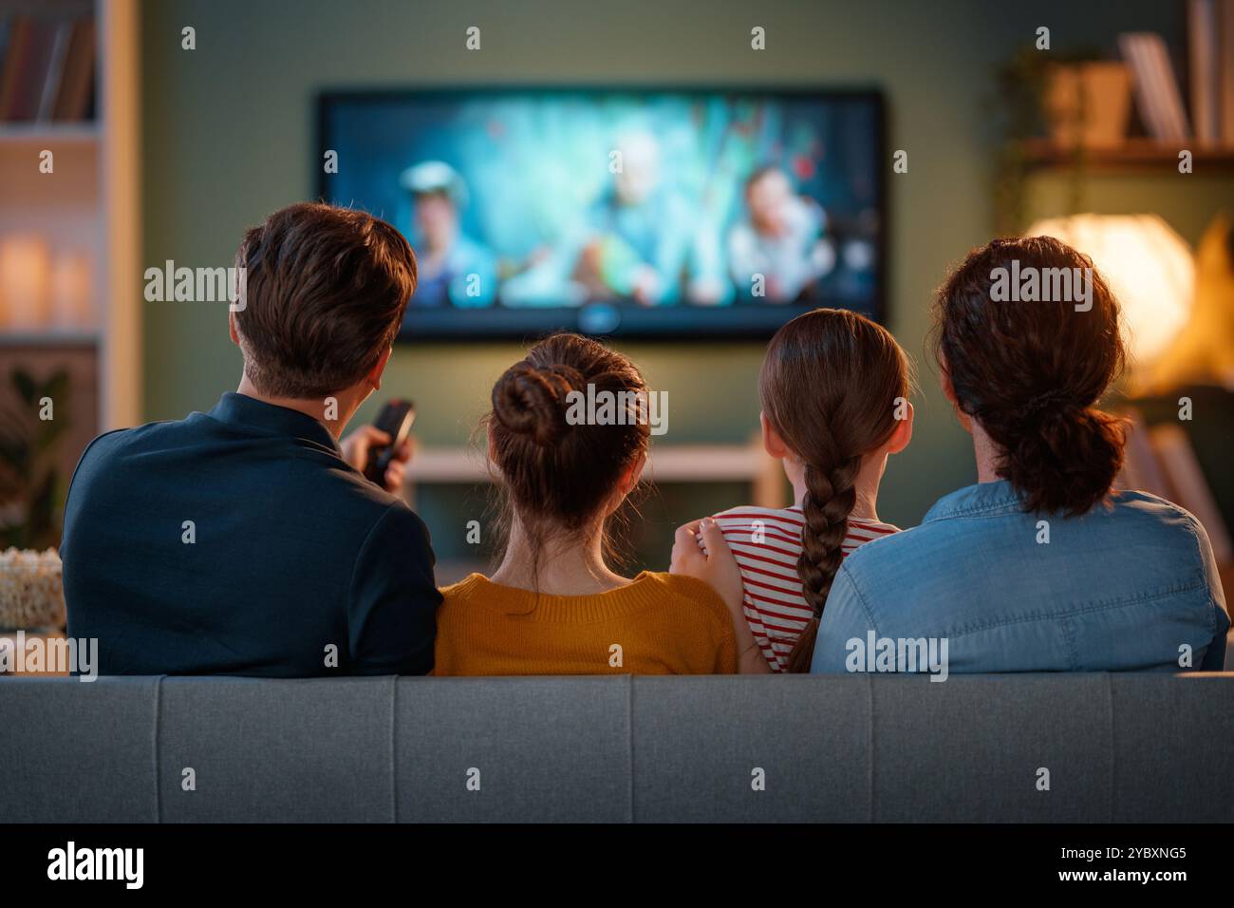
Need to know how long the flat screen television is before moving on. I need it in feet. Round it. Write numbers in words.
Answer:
four feet
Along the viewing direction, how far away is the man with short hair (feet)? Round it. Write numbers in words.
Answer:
six feet
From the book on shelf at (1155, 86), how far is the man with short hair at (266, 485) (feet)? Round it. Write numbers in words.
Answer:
eight feet
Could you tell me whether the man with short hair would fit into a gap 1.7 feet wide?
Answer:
yes
